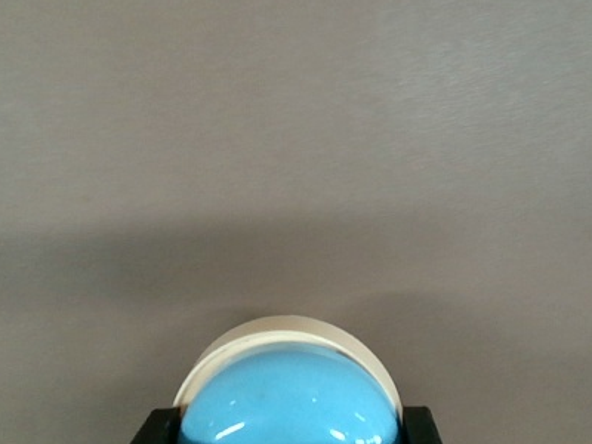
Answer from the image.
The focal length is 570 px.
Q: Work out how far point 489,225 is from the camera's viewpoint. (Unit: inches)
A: 7.9 inches
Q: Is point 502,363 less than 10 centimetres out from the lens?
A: no
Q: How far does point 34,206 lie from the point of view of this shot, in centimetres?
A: 21.4 centimetres
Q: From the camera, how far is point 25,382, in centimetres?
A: 22.0 centimetres
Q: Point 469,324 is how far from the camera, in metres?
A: 0.204 metres
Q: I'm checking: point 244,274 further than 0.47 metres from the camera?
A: no
